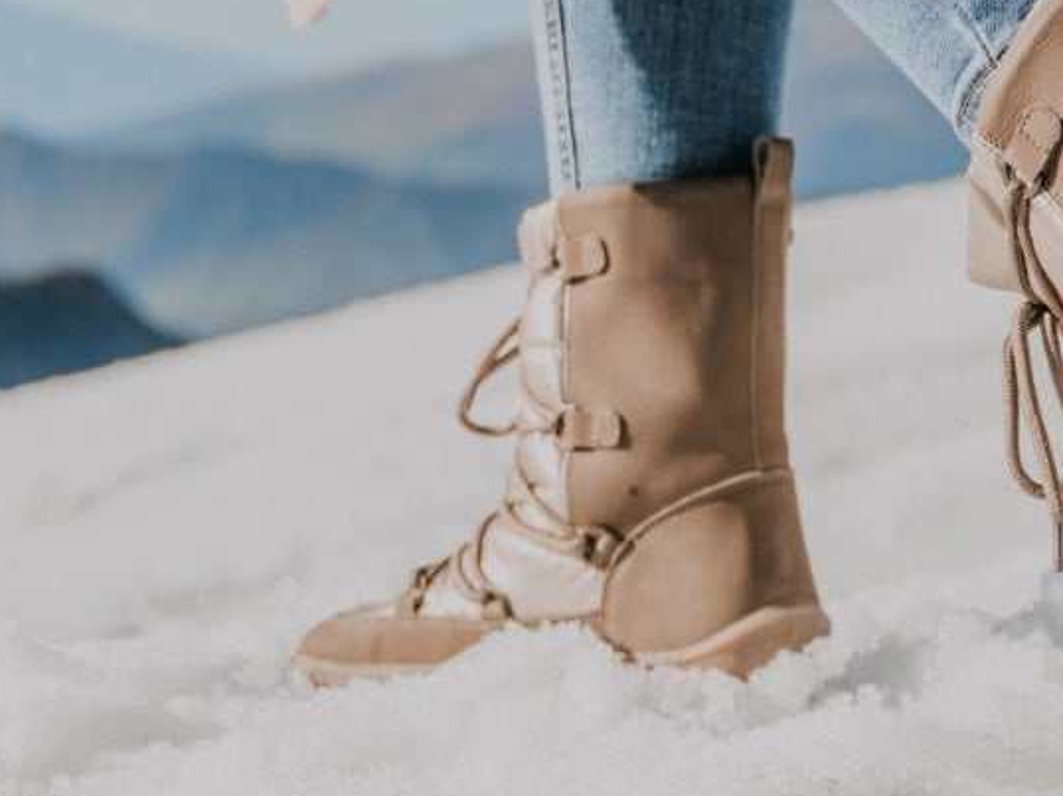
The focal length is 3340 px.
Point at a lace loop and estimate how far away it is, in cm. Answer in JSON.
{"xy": [1062, 388], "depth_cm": 114.8}
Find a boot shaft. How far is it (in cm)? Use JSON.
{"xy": [666, 336], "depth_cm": 137.2}
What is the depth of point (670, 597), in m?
1.373
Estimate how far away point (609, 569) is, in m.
1.385
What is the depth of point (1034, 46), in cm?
108.0
